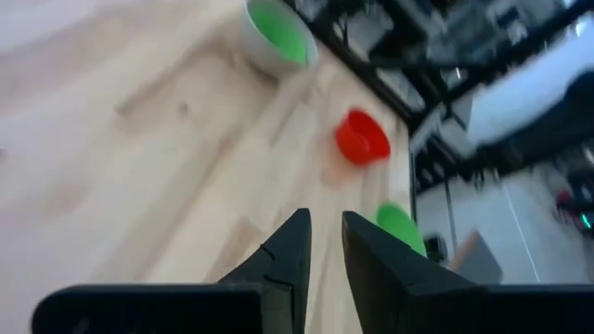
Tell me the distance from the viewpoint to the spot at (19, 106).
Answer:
24.2 centimeters
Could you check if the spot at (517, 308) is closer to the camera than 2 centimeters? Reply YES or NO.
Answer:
NO
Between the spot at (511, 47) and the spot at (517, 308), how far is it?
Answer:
81.9 centimeters
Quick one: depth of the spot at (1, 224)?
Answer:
20.6 centimeters
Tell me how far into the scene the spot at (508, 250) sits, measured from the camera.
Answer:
238.7 centimeters
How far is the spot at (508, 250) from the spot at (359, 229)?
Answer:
290.1 centimeters
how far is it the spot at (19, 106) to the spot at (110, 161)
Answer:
7.8 centimeters
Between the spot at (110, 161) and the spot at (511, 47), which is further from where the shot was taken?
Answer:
The spot at (511, 47)
